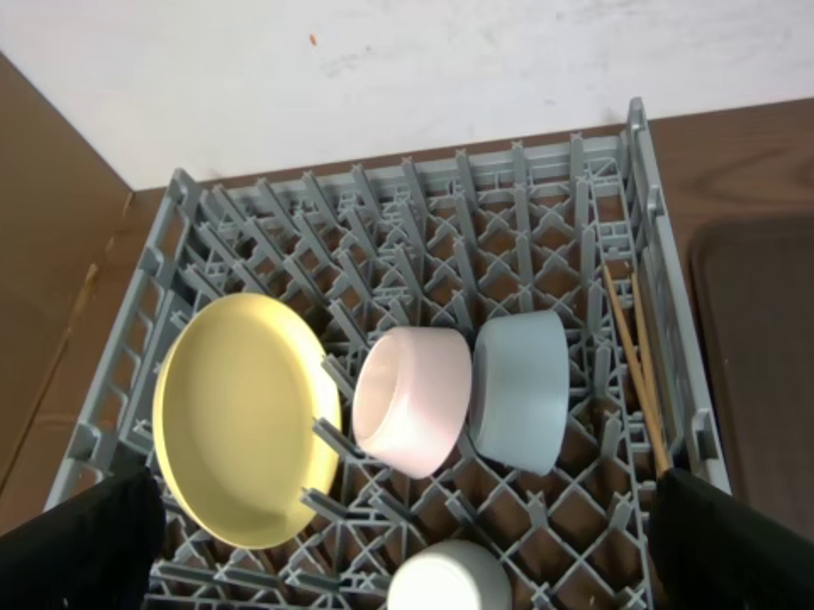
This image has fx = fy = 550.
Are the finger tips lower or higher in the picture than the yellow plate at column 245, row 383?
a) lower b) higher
a
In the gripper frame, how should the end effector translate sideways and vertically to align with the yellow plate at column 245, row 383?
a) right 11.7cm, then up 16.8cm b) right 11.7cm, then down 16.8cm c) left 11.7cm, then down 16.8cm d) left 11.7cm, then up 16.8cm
c
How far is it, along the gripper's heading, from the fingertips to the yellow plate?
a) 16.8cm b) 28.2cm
b
